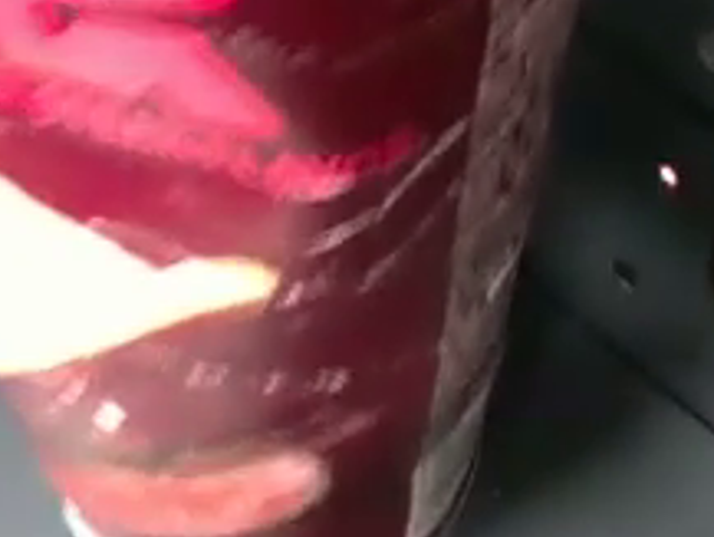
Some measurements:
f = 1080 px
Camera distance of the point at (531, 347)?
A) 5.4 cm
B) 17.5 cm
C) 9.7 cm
B)
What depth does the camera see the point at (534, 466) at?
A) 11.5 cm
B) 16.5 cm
B)
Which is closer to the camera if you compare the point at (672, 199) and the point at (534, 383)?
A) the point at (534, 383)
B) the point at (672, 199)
B)
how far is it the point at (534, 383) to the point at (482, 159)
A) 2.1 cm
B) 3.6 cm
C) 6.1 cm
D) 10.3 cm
D)
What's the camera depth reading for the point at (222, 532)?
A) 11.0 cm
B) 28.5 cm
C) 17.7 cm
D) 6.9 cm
A)
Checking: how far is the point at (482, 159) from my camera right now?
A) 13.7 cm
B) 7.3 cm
B)
